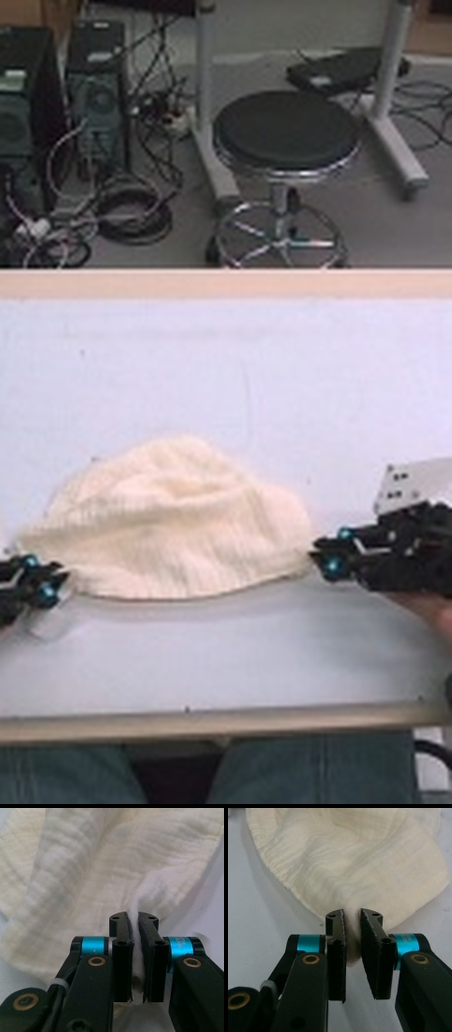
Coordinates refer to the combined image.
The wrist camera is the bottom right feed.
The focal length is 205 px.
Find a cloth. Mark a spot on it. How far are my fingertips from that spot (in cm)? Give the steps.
Where the fingertips would meet: at (347, 931), depth ≈ 11.2 cm
Cloth: at (357, 859), depth ≈ 15.6 cm
Ahead = object depth - fingertip depth = 15.6 - 11.2 = 4.4 cm
Right of the fingertips ≈ 1.2 cm
Down from the fingertips ≈ -5.3 cm
Distance = sqrt(ahead^2 + right^2 + down^2) = sqrt(4.4^2 + 1.2^2 + (-5.3)^2) = 7.0 cm
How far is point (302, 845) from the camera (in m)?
0.177
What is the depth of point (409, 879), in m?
0.130
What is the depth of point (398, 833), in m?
0.156
